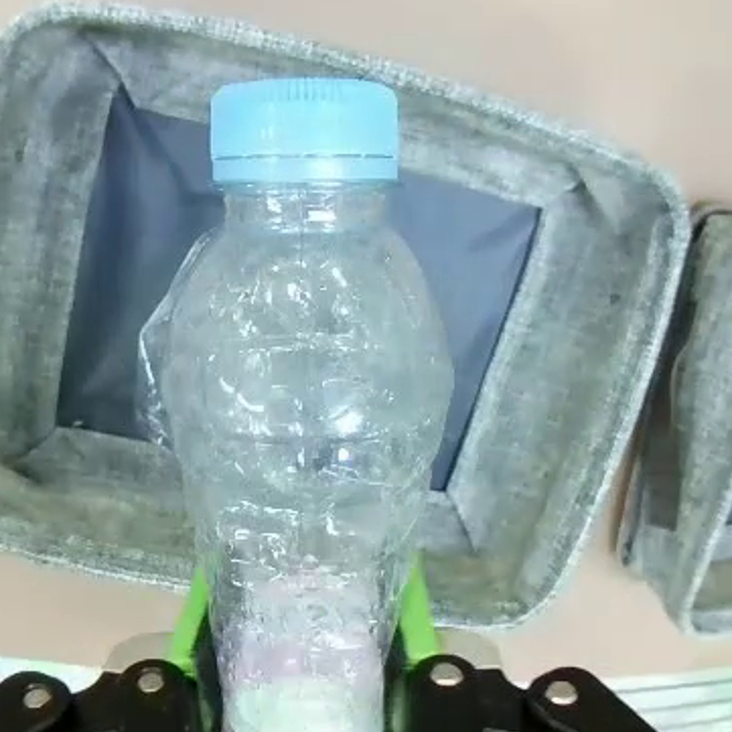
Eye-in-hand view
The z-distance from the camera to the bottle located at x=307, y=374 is 10.4 cm.
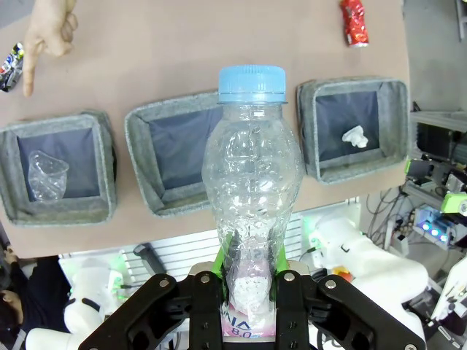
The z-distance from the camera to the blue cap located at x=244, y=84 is 9.6 cm.
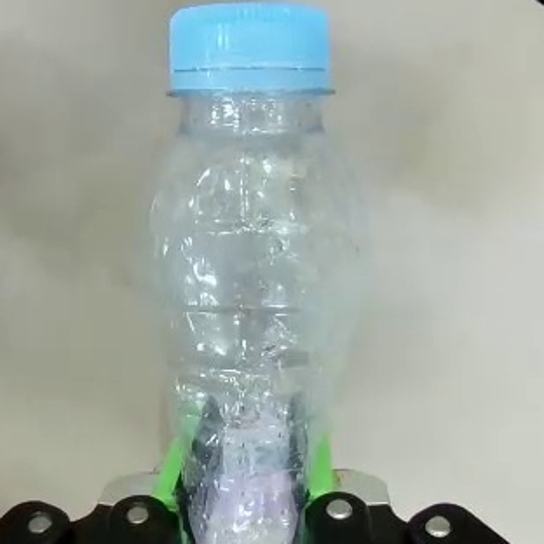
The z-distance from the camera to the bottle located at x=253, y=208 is 10.5 cm.
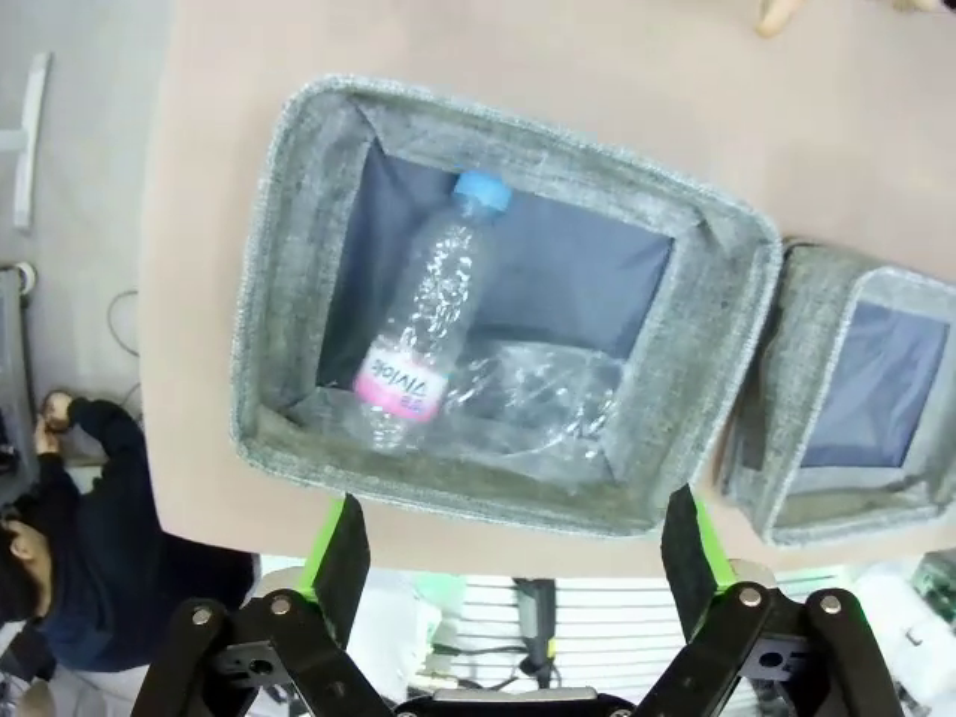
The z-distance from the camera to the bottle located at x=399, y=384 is 30.7 cm.
